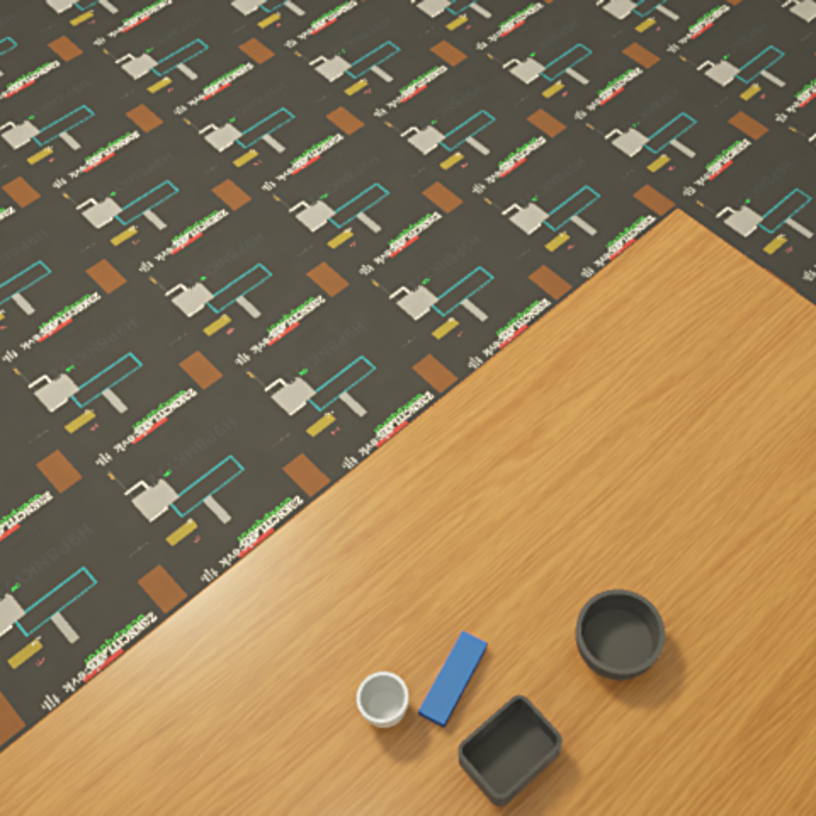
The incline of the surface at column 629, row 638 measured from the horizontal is 0°.
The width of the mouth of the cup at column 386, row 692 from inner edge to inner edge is 4 cm.
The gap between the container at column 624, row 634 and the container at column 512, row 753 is 7 cm.
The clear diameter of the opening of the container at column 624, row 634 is 8 cm.
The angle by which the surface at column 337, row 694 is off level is 0°.
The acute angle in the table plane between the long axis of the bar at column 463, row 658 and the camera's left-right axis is 61°.
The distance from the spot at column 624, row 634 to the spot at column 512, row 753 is 16 cm.
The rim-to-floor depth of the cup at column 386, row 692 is 3 cm.
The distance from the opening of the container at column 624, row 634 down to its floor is 3 cm.
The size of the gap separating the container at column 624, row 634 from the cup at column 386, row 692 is 17 cm.
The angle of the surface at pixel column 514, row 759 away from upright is 90°.
